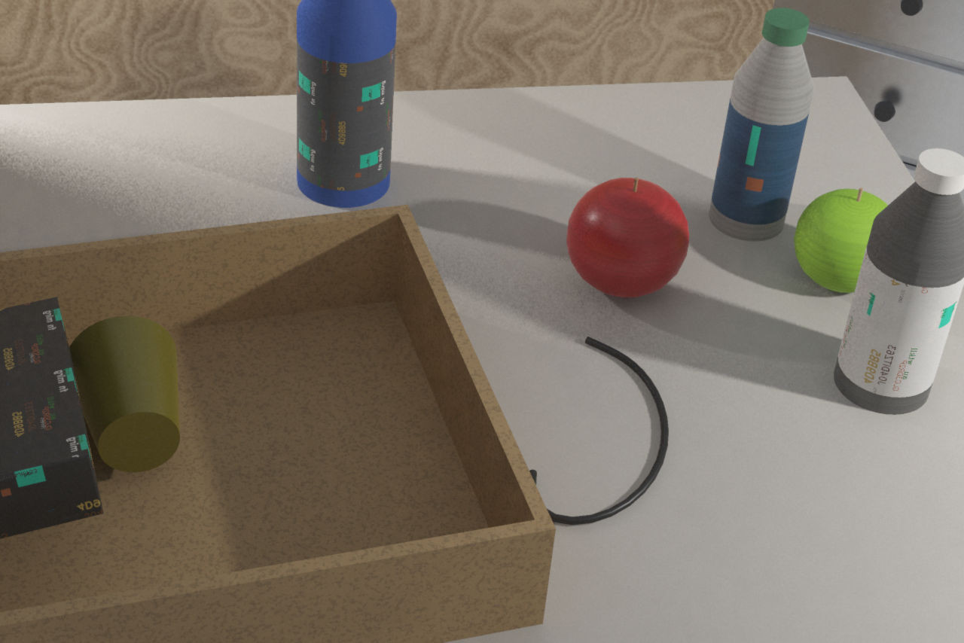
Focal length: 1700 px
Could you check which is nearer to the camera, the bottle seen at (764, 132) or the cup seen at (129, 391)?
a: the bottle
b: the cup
b
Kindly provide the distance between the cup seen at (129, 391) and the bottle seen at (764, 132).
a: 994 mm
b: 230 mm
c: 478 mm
c
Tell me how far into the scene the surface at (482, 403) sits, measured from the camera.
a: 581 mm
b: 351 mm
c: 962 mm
c
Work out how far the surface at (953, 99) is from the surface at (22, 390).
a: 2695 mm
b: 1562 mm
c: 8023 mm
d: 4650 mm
b
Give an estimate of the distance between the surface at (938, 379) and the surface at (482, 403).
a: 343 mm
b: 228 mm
a
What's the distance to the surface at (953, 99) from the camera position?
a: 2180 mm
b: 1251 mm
a
